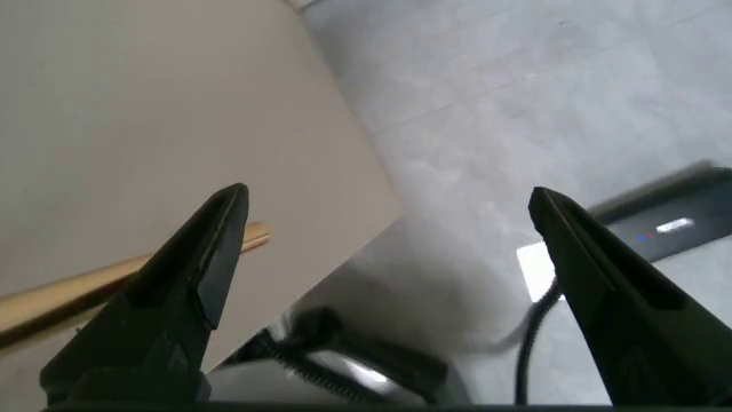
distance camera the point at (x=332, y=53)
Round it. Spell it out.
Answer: Twenty-seven inches.
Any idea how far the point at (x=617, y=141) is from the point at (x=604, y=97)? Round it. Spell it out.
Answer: Three inches.
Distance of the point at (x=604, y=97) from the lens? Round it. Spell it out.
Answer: Twenty-four inches.
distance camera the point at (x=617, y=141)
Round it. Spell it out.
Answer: Twenty-three inches.
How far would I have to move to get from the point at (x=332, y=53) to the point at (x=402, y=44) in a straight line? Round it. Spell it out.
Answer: Five inches.
